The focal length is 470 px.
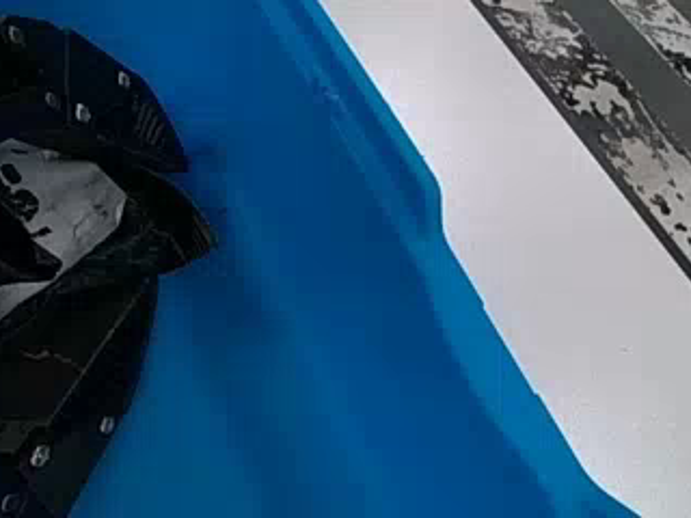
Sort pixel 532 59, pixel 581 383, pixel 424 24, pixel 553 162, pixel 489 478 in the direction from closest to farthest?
pixel 489 478
pixel 581 383
pixel 553 162
pixel 424 24
pixel 532 59

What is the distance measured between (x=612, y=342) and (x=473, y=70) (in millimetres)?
173

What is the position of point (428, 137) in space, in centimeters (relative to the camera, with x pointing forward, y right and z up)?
(24.5, 4.3, 6.4)

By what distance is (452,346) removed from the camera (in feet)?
0.390

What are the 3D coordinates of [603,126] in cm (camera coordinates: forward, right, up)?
(160.5, 88.7, 45.7)

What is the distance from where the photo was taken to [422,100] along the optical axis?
25.7cm

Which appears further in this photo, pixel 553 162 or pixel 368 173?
pixel 553 162

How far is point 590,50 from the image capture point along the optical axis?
1810 millimetres

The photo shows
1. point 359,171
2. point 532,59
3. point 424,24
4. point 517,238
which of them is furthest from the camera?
point 532,59

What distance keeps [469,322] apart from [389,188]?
0.043 meters

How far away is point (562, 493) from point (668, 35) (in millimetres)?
2593

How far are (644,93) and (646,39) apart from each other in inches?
15.30

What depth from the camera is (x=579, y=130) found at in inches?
61.44

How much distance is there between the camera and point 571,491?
0.340ft

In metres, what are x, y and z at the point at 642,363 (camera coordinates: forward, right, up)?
(0.211, 0.134, -0.047)

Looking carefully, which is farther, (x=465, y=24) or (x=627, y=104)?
(x=627, y=104)

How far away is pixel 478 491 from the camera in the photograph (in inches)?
4.68

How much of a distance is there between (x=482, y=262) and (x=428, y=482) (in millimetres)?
111

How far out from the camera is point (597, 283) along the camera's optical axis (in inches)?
8.92

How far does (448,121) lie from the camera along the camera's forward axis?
0.834 ft

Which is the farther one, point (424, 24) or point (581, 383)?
point (424, 24)

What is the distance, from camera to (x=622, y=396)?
0.658ft

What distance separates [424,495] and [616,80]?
80.75 inches
